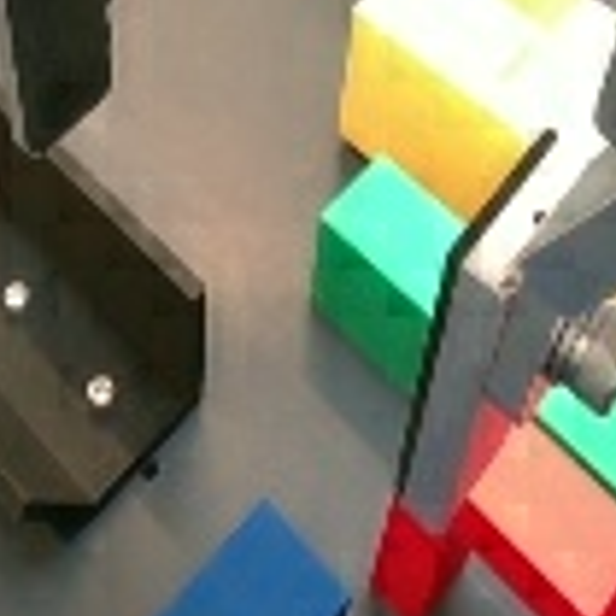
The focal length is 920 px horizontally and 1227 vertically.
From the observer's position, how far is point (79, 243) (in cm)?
35.0

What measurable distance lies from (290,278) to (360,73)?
0.07 metres

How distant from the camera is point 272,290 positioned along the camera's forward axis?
1.254ft

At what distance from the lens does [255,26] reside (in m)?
0.47

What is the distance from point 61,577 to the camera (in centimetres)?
30.6

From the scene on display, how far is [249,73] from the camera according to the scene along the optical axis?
44.8 cm

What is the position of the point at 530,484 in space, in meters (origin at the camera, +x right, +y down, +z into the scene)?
(0.062, 0.038, 0.267)

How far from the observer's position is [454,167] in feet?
1.28

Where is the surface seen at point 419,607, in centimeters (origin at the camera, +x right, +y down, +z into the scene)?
(3.7, 7.5, 30.5)

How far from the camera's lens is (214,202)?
40.4 cm

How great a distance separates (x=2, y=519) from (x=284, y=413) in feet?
0.36

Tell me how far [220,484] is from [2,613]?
8.5cm

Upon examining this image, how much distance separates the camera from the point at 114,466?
32.4cm

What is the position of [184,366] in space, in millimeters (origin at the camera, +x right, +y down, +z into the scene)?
(-45, 16, 334)

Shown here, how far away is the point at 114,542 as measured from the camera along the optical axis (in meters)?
0.32
